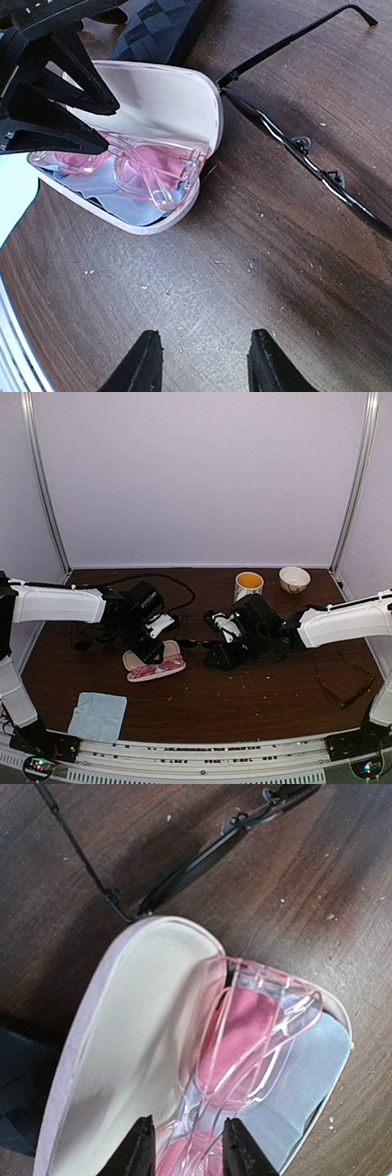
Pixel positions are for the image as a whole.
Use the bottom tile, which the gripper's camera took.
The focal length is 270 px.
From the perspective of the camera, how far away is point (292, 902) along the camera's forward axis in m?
0.132

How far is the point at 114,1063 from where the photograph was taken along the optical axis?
8.5 cm

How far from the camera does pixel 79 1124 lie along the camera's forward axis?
3.13 inches

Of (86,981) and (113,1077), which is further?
(86,981)

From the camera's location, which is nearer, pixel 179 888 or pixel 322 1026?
pixel 322 1026

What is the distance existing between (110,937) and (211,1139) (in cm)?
10.2

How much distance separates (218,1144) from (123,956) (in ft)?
0.289

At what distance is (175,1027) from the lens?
0.337ft

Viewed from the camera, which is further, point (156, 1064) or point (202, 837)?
point (202, 837)

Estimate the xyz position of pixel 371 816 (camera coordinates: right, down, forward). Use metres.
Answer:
(0.117, -0.109, 0.135)

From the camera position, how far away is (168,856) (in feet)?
0.405

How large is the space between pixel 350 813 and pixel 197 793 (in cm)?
9.7

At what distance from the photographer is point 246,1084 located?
10.3 cm

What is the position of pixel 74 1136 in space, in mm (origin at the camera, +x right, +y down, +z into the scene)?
(-43, 55, 80)

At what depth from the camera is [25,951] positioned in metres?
0.118

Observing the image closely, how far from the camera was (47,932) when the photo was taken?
0.119 m

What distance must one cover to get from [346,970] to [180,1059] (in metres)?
0.103
